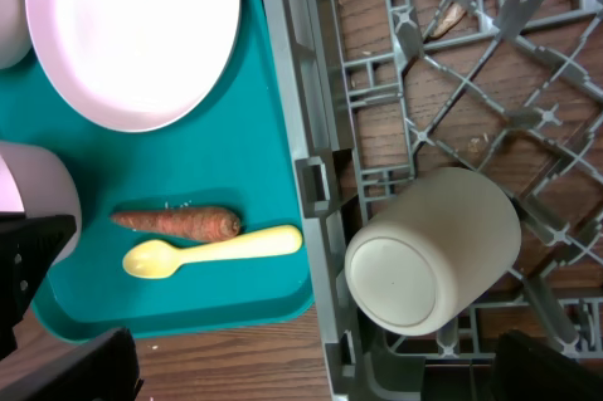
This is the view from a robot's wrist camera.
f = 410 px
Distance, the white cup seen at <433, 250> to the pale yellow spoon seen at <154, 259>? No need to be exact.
25 centimetres.
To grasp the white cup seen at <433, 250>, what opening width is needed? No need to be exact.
6 centimetres.
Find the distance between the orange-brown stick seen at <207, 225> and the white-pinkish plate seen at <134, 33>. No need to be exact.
16 centimetres.
